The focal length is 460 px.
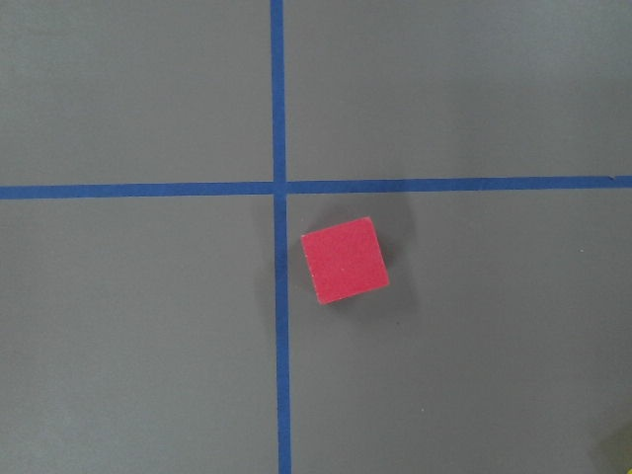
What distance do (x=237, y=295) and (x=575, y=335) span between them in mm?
271

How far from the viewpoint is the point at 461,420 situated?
14.37 inches

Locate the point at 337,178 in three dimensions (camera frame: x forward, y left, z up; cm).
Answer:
(35.8, -1.7, 4.7)

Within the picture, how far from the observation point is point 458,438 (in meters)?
0.365

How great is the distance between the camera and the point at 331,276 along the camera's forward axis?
30.7 centimetres

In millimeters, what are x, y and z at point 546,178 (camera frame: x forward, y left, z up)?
(364, -183, 48)

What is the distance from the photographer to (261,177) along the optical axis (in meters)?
0.355

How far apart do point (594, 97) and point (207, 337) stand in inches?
14.19

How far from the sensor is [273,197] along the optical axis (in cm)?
35.5

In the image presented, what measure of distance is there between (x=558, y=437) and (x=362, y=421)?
160mm

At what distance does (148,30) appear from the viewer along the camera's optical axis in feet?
1.147

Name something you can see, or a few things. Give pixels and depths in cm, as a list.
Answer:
- red block (345,261): 30.8 cm

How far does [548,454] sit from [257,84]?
375 millimetres

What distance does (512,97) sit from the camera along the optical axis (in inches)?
14.25

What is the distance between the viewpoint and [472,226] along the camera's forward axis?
0.363m
